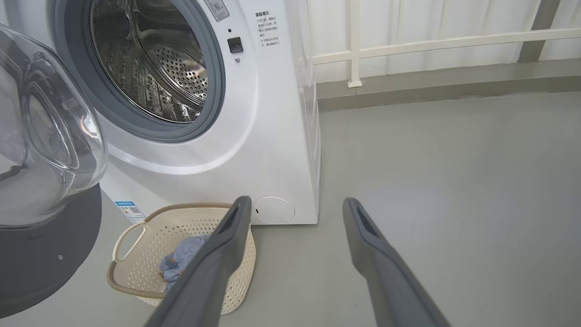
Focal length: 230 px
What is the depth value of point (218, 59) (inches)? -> 15.1 inches
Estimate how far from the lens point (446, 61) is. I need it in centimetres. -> 112.3 centimetres
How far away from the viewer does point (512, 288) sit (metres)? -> 0.406 metres
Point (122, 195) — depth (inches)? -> 23.7 inches
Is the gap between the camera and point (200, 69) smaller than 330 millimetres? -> no
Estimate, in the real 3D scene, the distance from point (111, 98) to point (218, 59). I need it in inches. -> 11.1 inches
